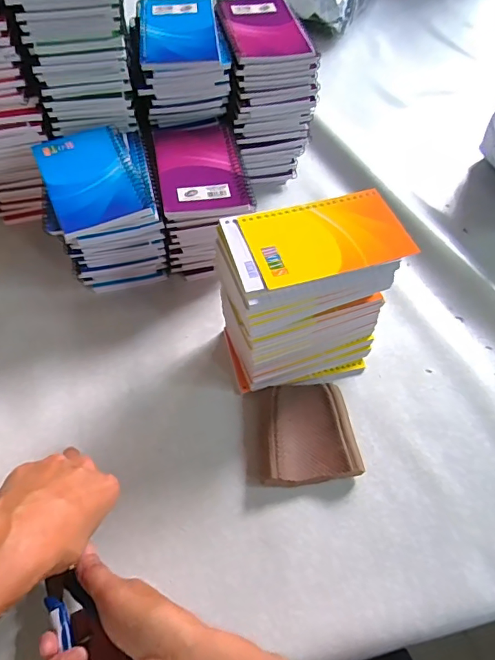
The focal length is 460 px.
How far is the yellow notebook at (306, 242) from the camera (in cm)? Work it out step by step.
Opposite edges: (230, 268), (403, 227)
Physical span: about 14.5 cm
Span in pixels = sqrt((403 - 230)^2 + (268 - 227)^2) = 178 px
Depth = focal length * physical span / span in pixels = 460 * 14.5 / 178 = 37.5 cm
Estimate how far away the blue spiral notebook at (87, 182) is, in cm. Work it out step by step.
Opposite edges: (45, 193), (147, 167)
Physical span: about 10.1 cm
Span in pixels = sqrt((147 - 45)^2 + (193 - 167)^2) = 105 px
Depth = focal length * physical span / span in pixels = 460 * 10.1 / 105 = 44.2 cm
